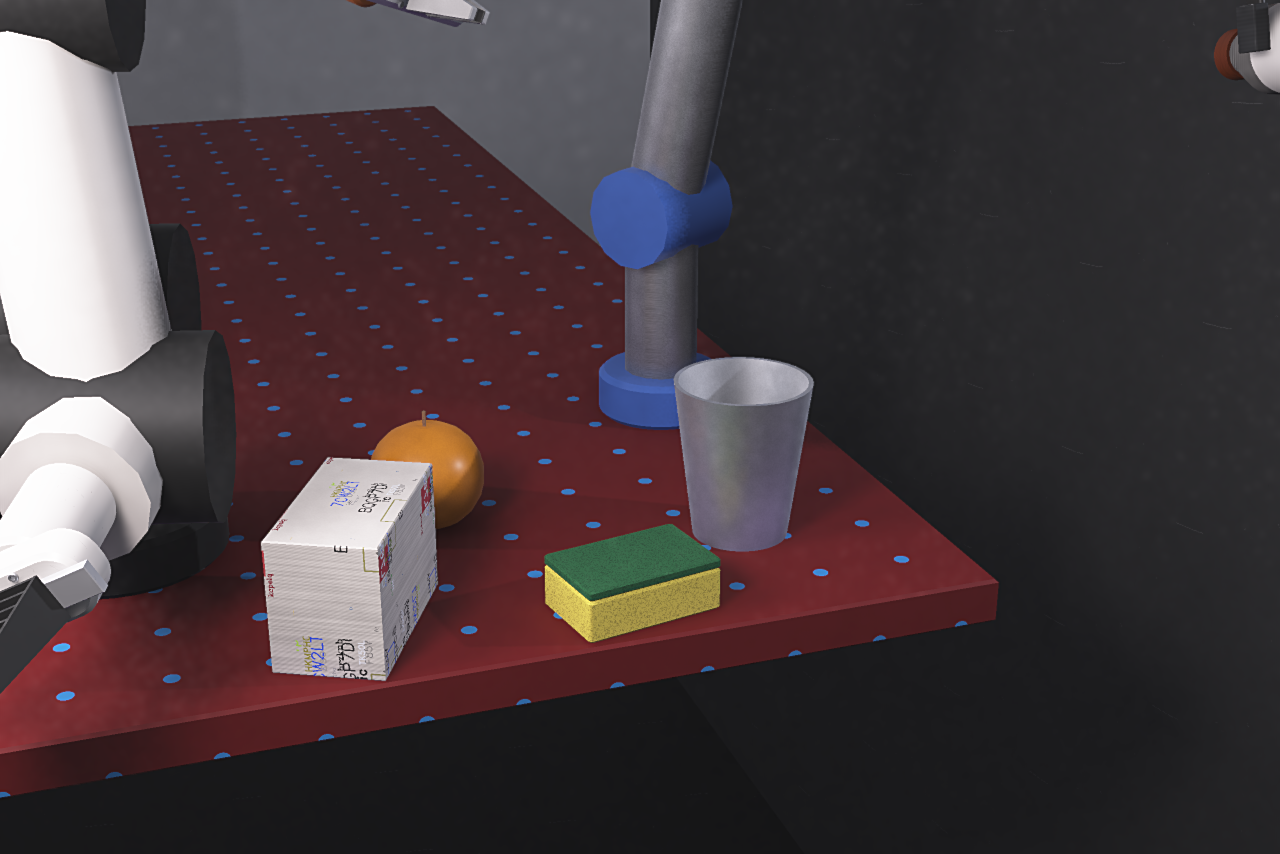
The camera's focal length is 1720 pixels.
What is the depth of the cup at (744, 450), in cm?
115.9
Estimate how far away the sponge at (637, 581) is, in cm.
103.0
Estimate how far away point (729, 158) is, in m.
2.277
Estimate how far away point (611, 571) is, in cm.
101.0
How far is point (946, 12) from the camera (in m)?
1.695
